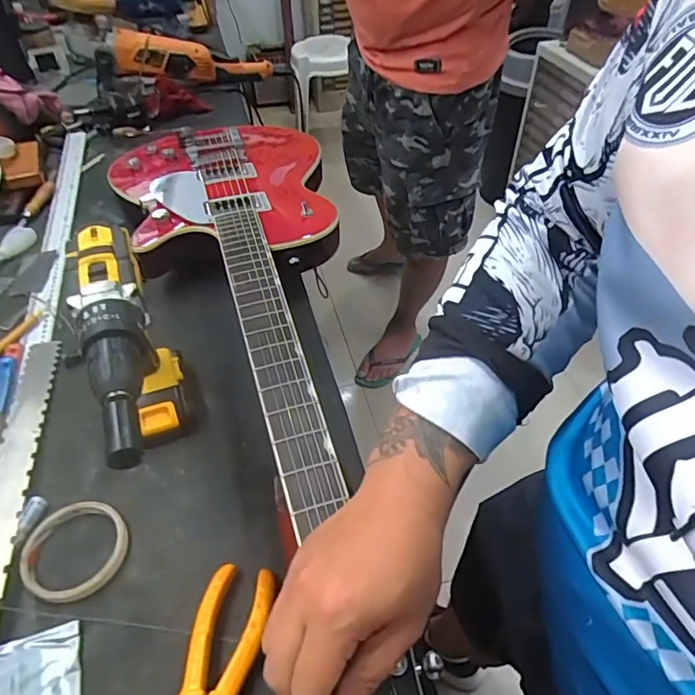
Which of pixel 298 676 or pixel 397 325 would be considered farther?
pixel 397 325

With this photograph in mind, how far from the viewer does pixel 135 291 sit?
413 mm

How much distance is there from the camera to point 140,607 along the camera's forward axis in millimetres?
439

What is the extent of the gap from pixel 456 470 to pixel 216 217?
1.578ft

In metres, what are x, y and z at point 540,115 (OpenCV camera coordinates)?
(0.628, -0.753, 1.694)

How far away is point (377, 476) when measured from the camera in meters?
0.317

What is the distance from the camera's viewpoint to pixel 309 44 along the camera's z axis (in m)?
2.184

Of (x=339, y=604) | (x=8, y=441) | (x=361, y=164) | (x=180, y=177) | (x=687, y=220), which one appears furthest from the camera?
(x=361, y=164)

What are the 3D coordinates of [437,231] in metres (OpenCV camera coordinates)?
(0.208, -0.268, 1.204)

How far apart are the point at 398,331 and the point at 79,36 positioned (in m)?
1.045

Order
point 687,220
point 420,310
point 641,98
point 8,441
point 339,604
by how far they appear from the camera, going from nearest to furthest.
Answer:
point 687,220 → point 641,98 → point 339,604 → point 8,441 → point 420,310

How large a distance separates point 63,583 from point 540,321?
440 millimetres

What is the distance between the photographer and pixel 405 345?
5.266 ft

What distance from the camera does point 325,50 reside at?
2.092 m

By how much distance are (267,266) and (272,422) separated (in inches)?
8.46

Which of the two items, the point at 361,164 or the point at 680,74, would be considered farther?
the point at 361,164

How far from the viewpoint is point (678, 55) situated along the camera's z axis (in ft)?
0.643

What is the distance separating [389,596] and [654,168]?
23.1 centimetres

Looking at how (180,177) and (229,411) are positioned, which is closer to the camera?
(229,411)

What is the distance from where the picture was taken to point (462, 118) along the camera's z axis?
1020mm

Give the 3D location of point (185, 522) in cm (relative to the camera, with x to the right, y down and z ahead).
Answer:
(-15.1, 16.4, 49.0)

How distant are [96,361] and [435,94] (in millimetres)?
855

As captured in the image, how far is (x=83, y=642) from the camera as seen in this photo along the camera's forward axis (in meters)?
0.417
